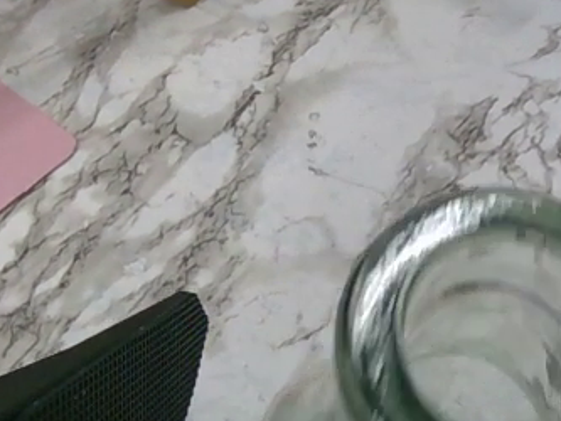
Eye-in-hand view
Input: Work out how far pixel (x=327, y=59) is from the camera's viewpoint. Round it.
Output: Around 42 cm.
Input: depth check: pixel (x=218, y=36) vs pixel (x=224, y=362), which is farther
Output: Probably pixel (x=218, y=36).
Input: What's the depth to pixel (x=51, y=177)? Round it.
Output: I'd estimate 39 cm.
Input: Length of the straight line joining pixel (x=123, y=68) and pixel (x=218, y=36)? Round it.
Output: About 6 cm, straight-line.
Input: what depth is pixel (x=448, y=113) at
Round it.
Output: Maybe 39 cm.
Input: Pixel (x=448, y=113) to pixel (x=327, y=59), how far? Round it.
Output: Roughly 8 cm in a straight line.
